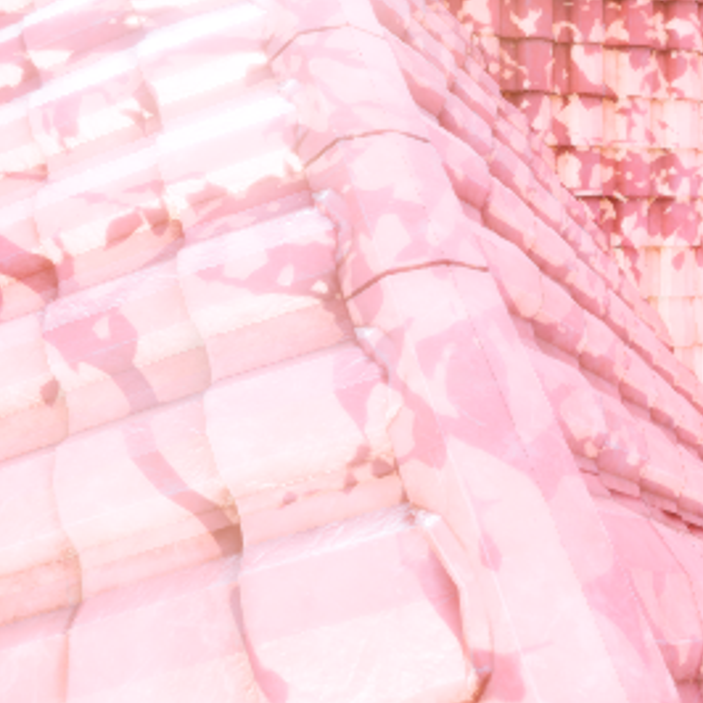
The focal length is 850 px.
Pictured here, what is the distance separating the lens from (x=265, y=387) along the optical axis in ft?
6.08

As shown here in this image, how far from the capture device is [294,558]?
1715 mm

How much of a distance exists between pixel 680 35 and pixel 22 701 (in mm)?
4690

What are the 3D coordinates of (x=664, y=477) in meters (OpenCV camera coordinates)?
(0.89, 0.34, 2.71)

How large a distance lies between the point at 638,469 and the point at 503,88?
101 inches

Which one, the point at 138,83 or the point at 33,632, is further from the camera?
the point at 138,83

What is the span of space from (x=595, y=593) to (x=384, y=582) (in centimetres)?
36

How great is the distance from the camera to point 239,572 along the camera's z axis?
67.8 inches

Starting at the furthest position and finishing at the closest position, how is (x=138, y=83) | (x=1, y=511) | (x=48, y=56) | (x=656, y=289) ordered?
(x=656, y=289) > (x=48, y=56) > (x=138, y=83) > (x=1, y=511)

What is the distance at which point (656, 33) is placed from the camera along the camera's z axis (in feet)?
15.8

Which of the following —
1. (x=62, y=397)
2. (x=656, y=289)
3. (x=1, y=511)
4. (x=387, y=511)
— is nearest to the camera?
(x=387, y=511)

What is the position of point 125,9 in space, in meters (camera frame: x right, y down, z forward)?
(-0.71, -1.08, 2.48)

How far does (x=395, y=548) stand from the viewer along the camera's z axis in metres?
1.69

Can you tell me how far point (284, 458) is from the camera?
1803 mm

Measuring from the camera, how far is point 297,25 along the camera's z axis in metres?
2.21

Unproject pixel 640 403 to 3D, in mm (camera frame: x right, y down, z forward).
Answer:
(1001, 154, 3254)

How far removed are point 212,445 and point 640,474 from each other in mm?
1299

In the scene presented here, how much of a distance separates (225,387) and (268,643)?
0.52 metres

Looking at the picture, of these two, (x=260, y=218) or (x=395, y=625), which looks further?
(x=260, y=218)

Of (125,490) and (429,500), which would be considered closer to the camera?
(429,500)

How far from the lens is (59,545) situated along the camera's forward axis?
188 centimetres

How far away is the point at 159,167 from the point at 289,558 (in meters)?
1.04

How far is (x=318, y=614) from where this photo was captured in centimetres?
165
